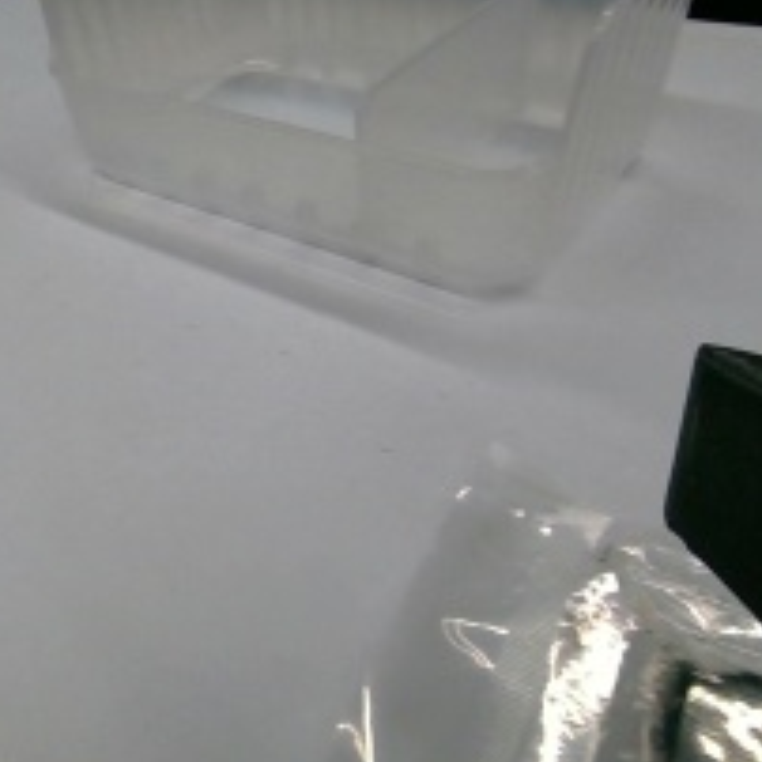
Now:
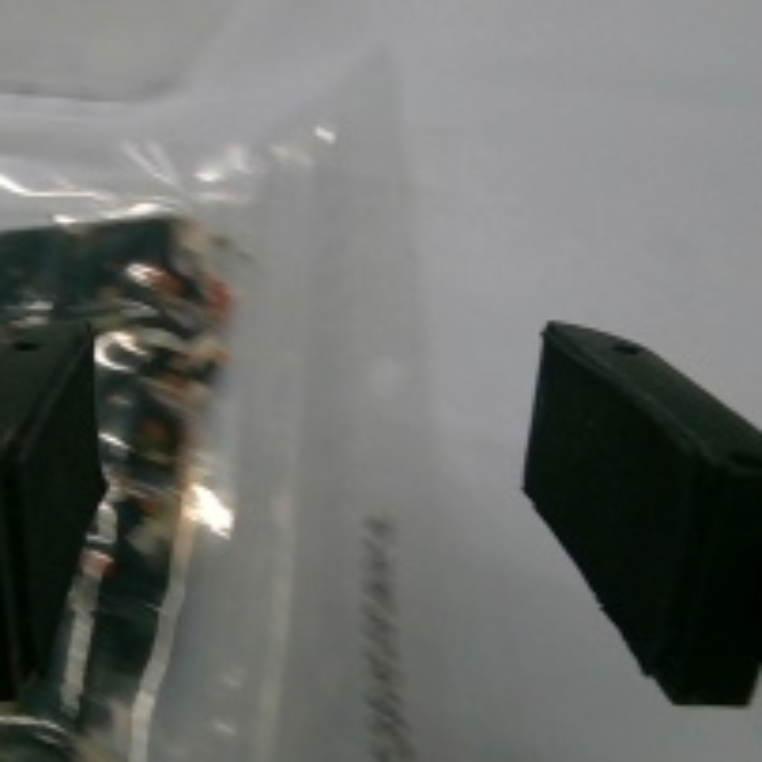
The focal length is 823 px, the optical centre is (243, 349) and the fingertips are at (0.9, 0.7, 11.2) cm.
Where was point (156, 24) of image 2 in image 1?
[528, 238]
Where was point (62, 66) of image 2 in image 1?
[415, 250]
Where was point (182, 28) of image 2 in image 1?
[545, 243]
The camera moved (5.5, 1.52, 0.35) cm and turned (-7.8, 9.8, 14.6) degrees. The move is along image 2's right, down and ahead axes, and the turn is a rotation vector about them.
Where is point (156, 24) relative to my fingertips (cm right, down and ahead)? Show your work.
Same point in image 1: (528, 238)
Lens distortion: small
Without the rotation = (528, 238) rotated by (7.8, -9.8, -14.6) degrees = (335, 78)
Parallax in x = 335 - 156 = 179 px
Pixels from centre = 335 - 243 = 92 px
Depth = (focal length × move right - pixels from centre × move ahead) / parallax = (823 × 5.5 - 92 × 0.35) / 179 = (4526.5 - 32.2) / 179 = 4494.3 / 179 = 25.1 cm
Right of the camera = (x - centre x) × depth / focal length = (156 - 243) × 25.1 / 823 = -2.7 cm
Down from the camera = (y - centre y) × depth / focal length = (24 - 349) × 25.1 / 823 = -9.9 cm
Offset = (right, down, depth) - fingertips = (-2.7, -9.9, 25.1) - (0.9, 0.7, 11.2) = (-3.6, -10.6, 13.9) cm
Would closing now pinch that exact spot? no
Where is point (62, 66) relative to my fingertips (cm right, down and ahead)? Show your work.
Same point in image 1: (415, 250)
Lens distortion: small
Without the rotation = (415, 250) rotated by (7.8, -9.8, -14.6) degrees = (231, 114)
Parallax in x = 231 - 62 = 169 px
Pixels from centre = 231 - 243 = -12 px
Depth = (focal length × move right - pixels from centre × move ahead) / parallax = (823 × 5.5 - (-12) × 0.35) / 169 = (4526.5 - (-4.2)) / 169 = 4530.7 / 169 = 26.8 cm
Right of the camera = (x - centre x) × depth / focal length = (62 - 243) × 26.8 / 823 = -5.9 cm
Down from the camera = (y - centre y) × depth / focal length = (66 - 349) × 26.8 / 823 = -9.2 cm
Offset = (right, down, depth) - fingertips = (-5.9, -9.2, 26.8) - (0.9, 0.7, 11.2) = (-6.8, -9.9, 15.6) cm
Would closing now pinch that exact spot? no
